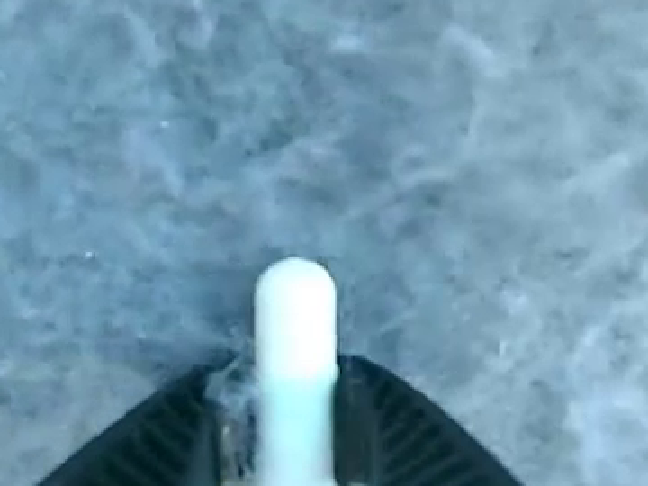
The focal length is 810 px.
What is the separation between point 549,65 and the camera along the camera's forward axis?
12.6cm

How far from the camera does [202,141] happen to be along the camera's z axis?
12.6 cm

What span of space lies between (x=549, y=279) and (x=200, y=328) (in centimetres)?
5.8

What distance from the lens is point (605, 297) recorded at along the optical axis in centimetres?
13.5

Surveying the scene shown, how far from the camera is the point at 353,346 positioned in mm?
133

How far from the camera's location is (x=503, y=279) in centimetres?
13.4

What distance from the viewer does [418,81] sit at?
126 millimetres

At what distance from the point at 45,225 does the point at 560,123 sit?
83mm

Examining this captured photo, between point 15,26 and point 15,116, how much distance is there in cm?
1.3

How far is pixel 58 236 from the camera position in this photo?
0.128m

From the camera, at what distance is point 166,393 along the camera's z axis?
120mm

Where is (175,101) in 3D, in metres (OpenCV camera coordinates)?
(-0.023, -0.022, 0.125)

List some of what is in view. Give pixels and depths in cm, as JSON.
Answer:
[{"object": "white stick", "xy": [297, 326], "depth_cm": 13.0}]

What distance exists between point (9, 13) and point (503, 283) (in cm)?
8.8

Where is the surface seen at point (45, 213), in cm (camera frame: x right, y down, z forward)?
(-4.4, -0.5, 12.7)
